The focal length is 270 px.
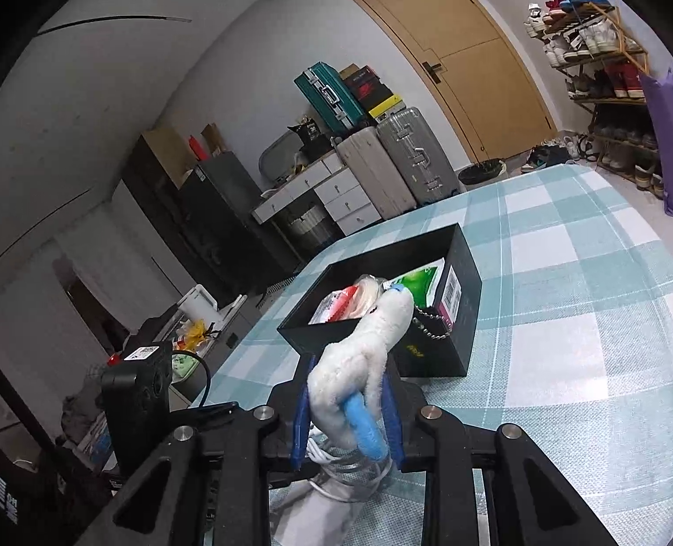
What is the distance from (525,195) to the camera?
1.134ft

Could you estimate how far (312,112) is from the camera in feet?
6.214

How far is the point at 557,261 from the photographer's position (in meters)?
0.204

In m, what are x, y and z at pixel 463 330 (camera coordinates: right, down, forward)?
(0.097, 0.043, 0.187)

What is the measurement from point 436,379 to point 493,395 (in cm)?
5.3

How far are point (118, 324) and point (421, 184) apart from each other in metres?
3.679

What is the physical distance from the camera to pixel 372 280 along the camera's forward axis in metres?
0.285

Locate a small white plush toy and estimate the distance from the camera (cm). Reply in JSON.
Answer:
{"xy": [359, 356], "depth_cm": 10.5}

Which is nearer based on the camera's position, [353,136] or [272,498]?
[272,498]

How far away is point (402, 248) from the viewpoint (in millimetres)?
278

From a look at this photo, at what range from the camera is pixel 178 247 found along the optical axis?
2921mm

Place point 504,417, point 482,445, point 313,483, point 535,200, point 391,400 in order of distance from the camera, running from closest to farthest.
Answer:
1. point 482,445
2. point 391,400
3. point 504,417
4. point 313,483
5. point 535,200

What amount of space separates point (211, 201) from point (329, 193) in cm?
116.0

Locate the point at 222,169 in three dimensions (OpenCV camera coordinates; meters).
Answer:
(-1.113, -1.026, 2.338)

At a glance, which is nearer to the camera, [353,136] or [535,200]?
[535,200]

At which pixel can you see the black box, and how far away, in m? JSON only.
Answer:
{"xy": [461, 324], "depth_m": 0.186}

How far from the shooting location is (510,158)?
187.4 centimetres

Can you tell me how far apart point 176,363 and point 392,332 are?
1.136 meters

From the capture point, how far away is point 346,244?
0.671 meters
